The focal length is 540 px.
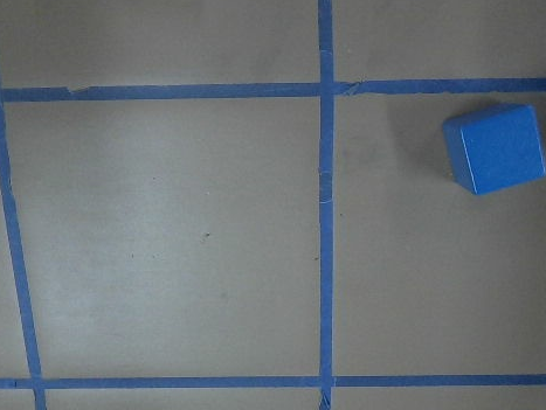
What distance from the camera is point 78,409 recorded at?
0.468 meters

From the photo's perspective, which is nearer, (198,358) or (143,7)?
(143,7)

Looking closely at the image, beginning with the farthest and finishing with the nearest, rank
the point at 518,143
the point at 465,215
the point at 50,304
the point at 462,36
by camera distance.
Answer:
the point at 50,304
the point at 465,215
the point at 462,36
the point at 518,143

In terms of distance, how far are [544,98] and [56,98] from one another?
0.359 m

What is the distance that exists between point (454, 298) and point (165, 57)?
289 mm

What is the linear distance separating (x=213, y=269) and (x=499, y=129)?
23.5 cm

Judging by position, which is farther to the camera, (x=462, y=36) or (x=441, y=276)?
(x=441, y=276)

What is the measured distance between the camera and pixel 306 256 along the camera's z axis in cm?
42.9

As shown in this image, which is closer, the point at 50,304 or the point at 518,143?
the point at 518,143

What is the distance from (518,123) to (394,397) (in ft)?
0.806

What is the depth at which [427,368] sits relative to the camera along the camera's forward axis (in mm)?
444

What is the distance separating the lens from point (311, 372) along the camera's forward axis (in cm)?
45.0

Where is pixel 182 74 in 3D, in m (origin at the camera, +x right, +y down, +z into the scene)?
(-0.065, -0.095, 0.405)

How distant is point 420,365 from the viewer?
0.444 metres

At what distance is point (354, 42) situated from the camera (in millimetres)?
394

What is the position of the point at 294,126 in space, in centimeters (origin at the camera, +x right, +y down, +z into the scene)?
(1.6, -5.8, 40.8)

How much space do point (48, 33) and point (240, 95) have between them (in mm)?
144

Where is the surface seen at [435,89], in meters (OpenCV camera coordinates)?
(0.119, -0.084, 0.397)

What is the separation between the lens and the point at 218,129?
0.412 meters

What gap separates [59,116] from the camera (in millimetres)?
416

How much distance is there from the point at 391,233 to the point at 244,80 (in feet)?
0.527

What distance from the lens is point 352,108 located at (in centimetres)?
40.3

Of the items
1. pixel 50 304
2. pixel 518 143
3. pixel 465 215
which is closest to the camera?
pixel 518 143
